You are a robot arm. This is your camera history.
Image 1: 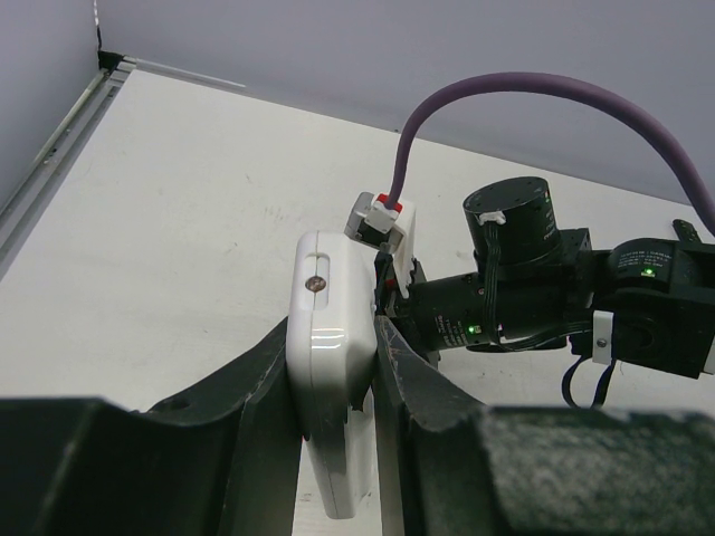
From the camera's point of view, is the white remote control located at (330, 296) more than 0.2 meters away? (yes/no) No.
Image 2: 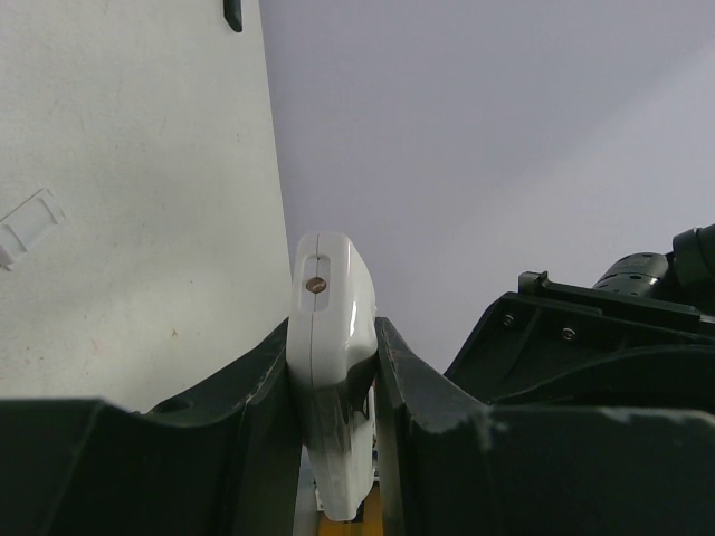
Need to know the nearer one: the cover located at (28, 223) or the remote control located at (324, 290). The remote control.
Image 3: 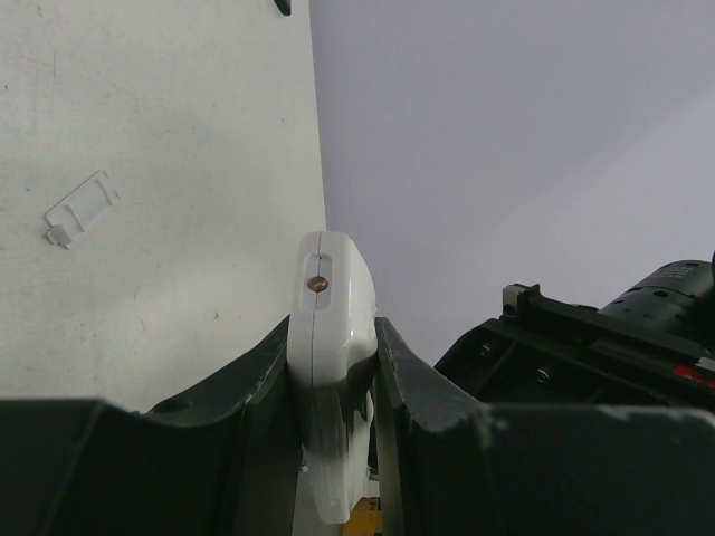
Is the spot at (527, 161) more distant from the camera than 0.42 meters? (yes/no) Yes.
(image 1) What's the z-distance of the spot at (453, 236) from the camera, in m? 0.602 meters.
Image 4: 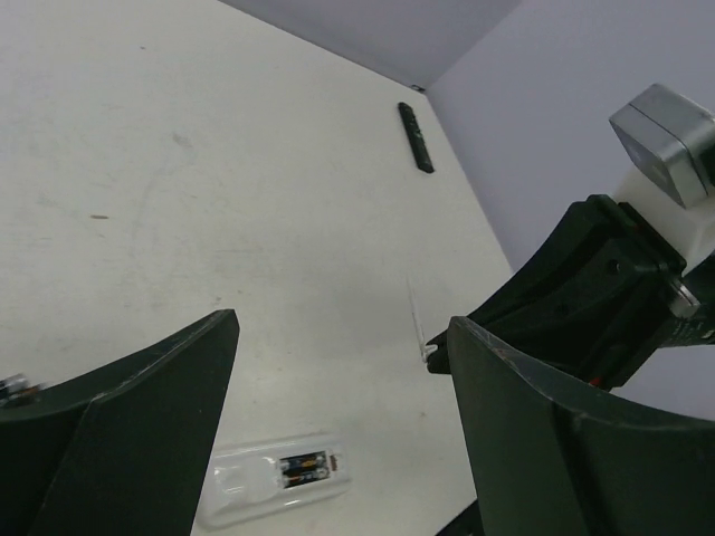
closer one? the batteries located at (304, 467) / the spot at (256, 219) The batteries located at (304, 467).
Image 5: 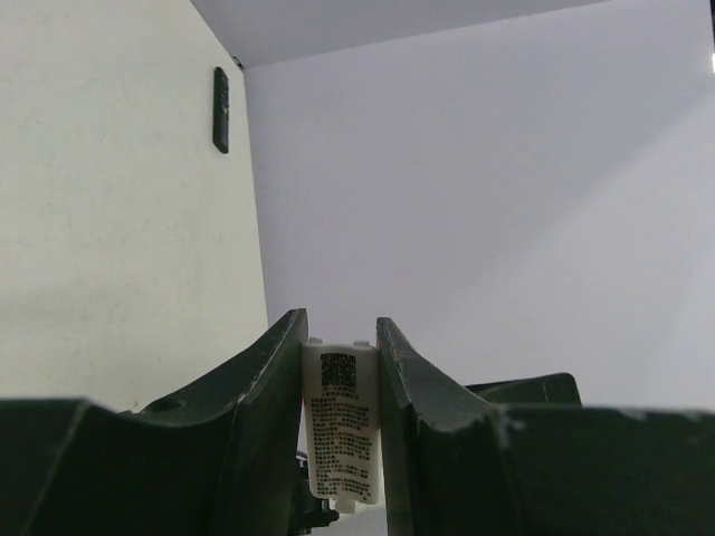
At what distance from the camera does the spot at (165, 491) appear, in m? 0.049 meters.
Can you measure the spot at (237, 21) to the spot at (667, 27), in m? 0.816 meters.
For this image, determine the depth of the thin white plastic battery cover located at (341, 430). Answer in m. 0.134 meters.
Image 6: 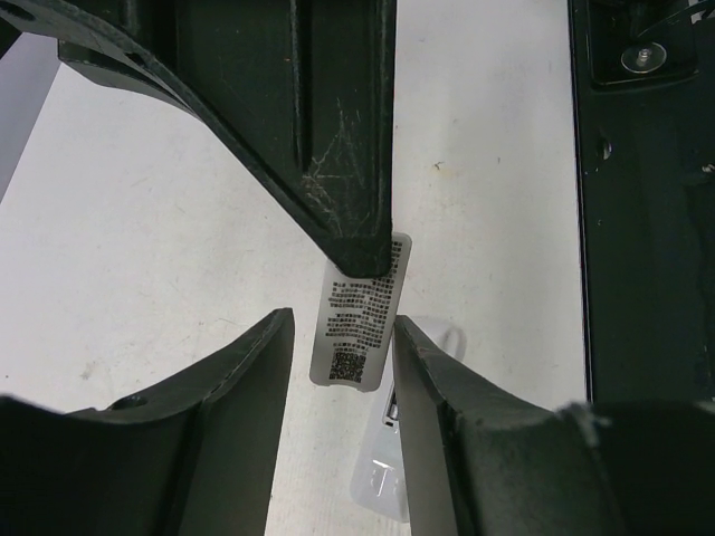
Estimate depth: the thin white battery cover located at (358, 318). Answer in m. 0.136 meters.
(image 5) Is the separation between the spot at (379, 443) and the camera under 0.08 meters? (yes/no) No.
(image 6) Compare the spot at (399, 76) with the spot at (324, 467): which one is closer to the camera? The spot at (324, 467).
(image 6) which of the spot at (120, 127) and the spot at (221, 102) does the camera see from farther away The spot at (120, 127).
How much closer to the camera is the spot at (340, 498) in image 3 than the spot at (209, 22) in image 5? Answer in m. 0.629 meters.
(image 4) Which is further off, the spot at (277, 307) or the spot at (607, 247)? The spot at (277, 307).
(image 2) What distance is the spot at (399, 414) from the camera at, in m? 0.069 meters.
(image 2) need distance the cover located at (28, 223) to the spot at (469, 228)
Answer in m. 0.670 meters.
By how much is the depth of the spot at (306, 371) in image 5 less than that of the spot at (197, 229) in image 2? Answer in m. 0.330 meters.
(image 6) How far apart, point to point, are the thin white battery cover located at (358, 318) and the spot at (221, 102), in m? 0.072 meters.
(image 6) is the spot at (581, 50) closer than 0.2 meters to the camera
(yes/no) No.
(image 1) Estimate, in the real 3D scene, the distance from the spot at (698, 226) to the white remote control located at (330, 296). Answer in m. 0.979 meters.
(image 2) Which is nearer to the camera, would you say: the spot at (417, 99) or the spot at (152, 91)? The spot at (152, 91).
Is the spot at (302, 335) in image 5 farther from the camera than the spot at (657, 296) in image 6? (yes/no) No.
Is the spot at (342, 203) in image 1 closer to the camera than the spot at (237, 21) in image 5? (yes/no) Yes.
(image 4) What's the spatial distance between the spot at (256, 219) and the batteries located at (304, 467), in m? 0.245 meters.
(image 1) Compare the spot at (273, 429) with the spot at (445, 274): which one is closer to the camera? The spot at (273, 429).
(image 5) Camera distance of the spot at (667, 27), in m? 0.834 meters.
